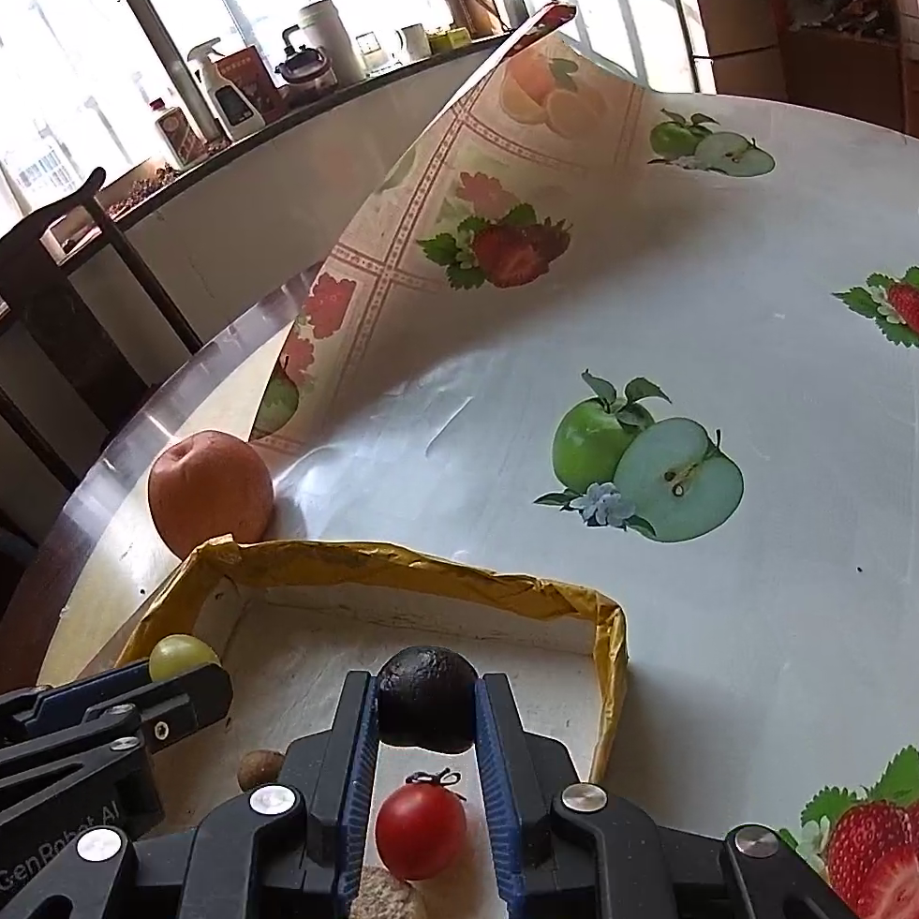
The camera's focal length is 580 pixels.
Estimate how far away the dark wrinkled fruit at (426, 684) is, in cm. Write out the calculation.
Real size: about 2.3 cm
Endpoints: (423, 747), (428, 645)
Size in pixels = sqrt((428 - 423)^2 + (747 - 645)^2) = 102 px
Distance = focal length * real size / size in pixels = 580 * 2.3 / 102 = 13.1 cm
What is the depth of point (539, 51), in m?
0.30
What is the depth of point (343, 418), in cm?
33.7
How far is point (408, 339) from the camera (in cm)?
33.5
